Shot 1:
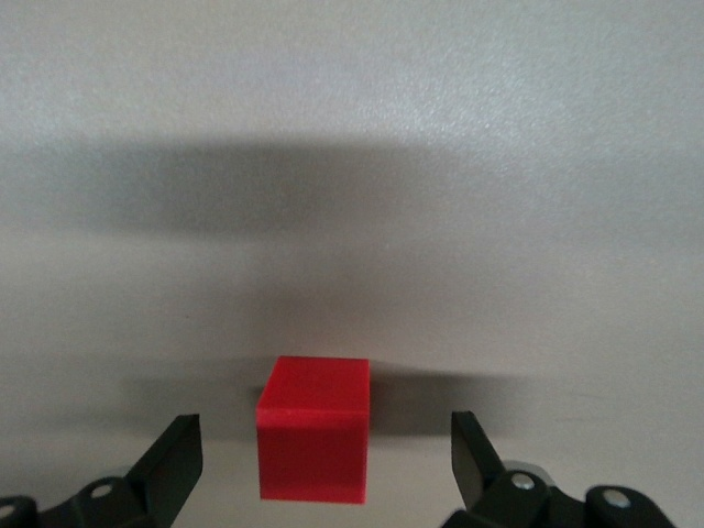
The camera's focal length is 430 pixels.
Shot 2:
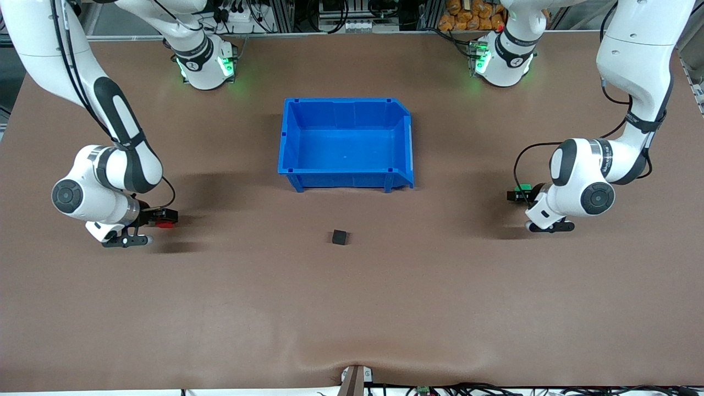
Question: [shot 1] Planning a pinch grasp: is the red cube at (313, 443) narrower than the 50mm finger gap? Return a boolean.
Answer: true

